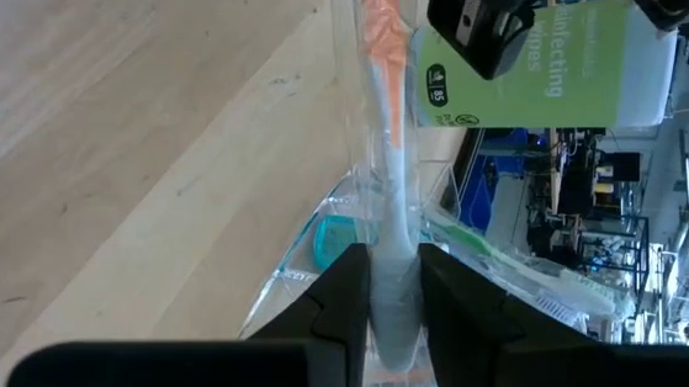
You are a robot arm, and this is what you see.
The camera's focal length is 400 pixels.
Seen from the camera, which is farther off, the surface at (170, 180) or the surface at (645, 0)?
The more distant is the surface at (170, 180).
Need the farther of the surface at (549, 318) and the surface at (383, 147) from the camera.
Farther: the surface at (383, 147)
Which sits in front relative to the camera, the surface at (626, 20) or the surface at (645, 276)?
I'd say the surface at (626, 20).
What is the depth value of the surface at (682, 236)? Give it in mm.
Looks like 4216 mm.
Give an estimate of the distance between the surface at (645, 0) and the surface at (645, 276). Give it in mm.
About 5491 mm apart.
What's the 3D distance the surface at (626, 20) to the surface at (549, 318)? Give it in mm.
Looks like 327 mm.
